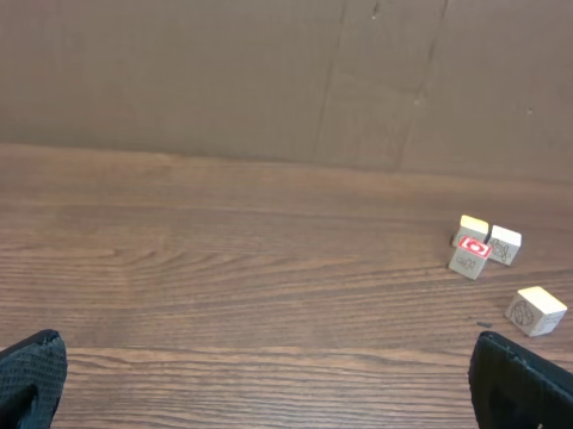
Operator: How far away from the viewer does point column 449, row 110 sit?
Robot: 63 cm
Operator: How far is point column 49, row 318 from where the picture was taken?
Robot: 29 cm
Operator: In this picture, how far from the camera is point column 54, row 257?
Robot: 35 cm
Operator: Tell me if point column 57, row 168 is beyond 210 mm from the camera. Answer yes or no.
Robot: yes
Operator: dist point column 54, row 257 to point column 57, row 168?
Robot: 20 cm
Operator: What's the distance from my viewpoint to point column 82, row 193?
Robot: 45 cm
